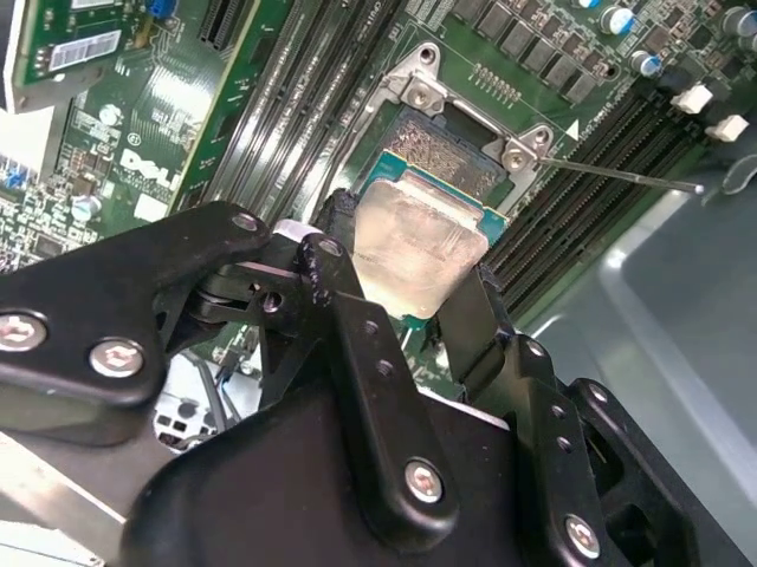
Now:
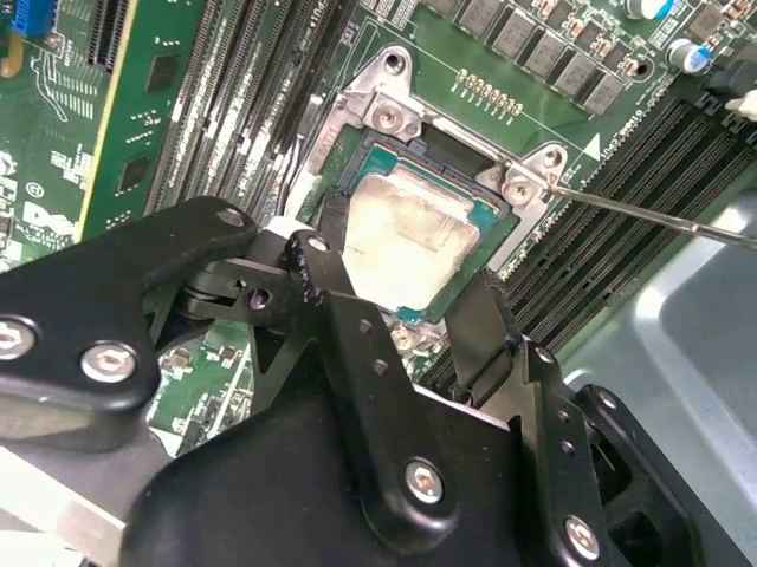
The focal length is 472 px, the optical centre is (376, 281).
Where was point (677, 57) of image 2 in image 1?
[636, 63]
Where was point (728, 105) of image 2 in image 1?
[671, 101]
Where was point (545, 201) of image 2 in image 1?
[535, 170]
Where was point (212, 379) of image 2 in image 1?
hidden
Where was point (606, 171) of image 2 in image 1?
[582, 149]
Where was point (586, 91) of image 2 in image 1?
[568, 85]
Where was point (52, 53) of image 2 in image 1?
[168, 32]
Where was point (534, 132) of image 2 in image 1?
[528, 115]
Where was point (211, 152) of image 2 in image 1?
[278, 118]
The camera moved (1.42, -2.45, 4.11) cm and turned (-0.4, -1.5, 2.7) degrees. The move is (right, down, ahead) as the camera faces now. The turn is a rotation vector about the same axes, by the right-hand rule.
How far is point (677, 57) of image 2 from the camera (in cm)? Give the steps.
In image 1: (636, 63)
Lens distortion: small
Without the rotation = (636, 63) rotated by (0.4, 1.5, -2.7) degrees = (642, 43)
Shift in x = 642 − 677 = -35 px
Pixels from centre = 642 − 376 = 266 px
Depth = (focal length × move right − pixels from centre × move ahead) / shift = (472 × 1.42 − 266 × 4.11) / (-35) = (670.24 − 1093.26) / (-35) = -423.02 / (-35) = 12.1 cm
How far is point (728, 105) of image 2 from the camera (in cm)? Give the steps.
In image 1: (671, 101)
Lens distortion: small
Without the rotation = (671, 101) rotated by (0.4, 1.5, -2.7) degrees = (680, 80)
Shift in x = 680 − 728 = -48 px
Pixels from centre = 680 − 376 = 304 px
Depth = (focal length × move right − pixels from centre × move ahead) / shift = (472 × 1.42 − 304 × 4.11) / (-48) = (670.24 − 1249.44) / (-48) = -579.2 / (-48) = 12.1 cm
